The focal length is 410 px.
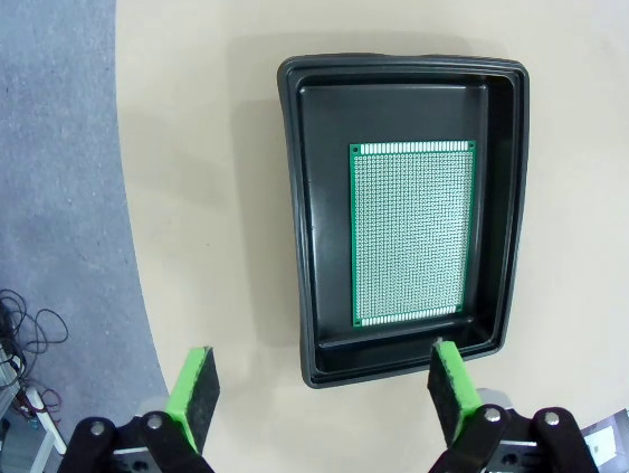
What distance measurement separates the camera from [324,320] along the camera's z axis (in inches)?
10.04

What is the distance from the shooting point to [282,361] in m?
0.267

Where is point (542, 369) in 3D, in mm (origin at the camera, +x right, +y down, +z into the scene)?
(207, 122, 313)

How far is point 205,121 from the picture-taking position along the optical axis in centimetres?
20.7

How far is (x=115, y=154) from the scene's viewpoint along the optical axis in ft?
3.250

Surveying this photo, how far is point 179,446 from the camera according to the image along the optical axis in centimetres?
8.1

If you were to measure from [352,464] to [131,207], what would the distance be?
279 millimetres

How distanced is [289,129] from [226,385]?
0.185 meters

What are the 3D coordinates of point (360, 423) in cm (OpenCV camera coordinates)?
(3.6, 15.0, 29.9)

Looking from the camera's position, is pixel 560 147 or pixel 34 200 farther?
pixel 34 200

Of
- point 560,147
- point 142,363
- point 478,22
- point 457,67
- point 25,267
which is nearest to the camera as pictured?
point 457,67

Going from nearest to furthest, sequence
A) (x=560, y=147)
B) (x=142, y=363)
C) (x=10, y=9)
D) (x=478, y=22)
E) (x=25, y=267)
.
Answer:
(x=478, y=22) → (x=560, y=147) → (x=10, y=9) → (x=25, y=267) → (x=142, y=363)

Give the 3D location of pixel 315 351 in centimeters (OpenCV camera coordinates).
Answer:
(0.1, 7.1, 24.2)

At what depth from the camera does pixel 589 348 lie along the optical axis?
31.7 cm

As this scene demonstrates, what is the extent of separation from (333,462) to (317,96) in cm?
29.3

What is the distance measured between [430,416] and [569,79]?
0.935 ft

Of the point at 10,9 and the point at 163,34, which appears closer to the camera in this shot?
the point at 163,34

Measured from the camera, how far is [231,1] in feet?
0.608

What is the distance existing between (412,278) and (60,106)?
107.7 centimetres

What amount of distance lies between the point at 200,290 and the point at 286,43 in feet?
0.503

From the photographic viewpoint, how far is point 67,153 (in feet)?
3.161

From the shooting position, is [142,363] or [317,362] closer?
[317,362]

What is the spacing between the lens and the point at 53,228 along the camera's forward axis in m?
1.031
